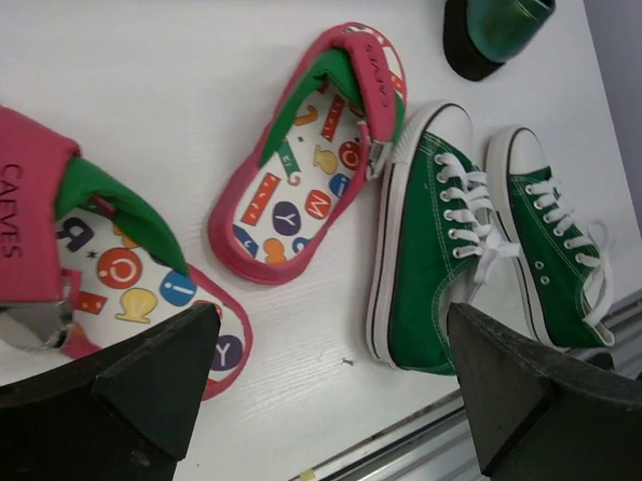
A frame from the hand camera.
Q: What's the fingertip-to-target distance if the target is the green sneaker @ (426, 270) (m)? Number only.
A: 0.223
